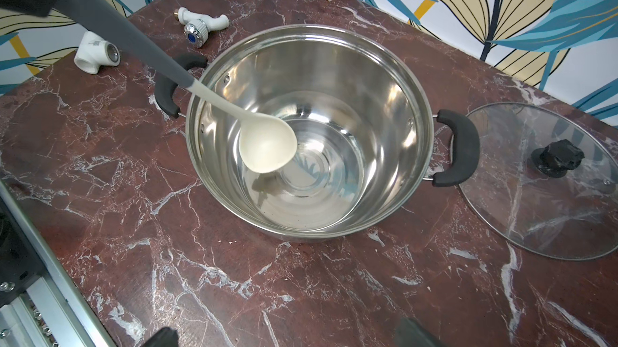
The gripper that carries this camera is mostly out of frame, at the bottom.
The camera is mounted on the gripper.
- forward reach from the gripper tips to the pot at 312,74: 30.3 centimeters
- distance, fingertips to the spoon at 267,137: 24.1 centimeters
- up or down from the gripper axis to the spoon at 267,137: Up
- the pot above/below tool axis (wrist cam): Up by 9.0 centimeters
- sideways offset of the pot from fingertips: Right by 3.6 centimeters
